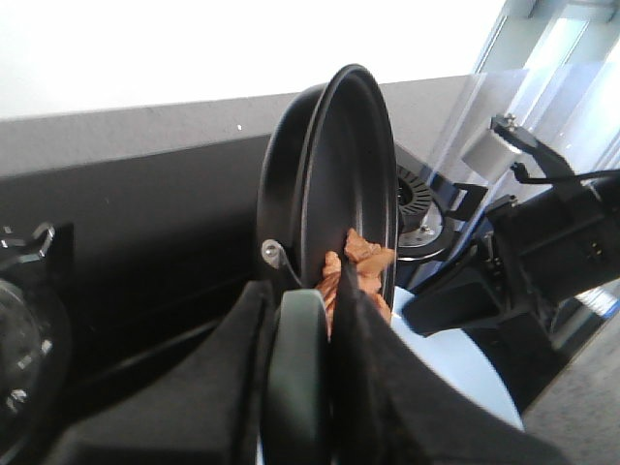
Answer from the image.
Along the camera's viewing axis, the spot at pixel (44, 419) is 0.28 m out.
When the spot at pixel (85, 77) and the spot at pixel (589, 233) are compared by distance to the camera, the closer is the spot at pixel (589, 233).
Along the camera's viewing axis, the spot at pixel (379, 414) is 0.07 m out.
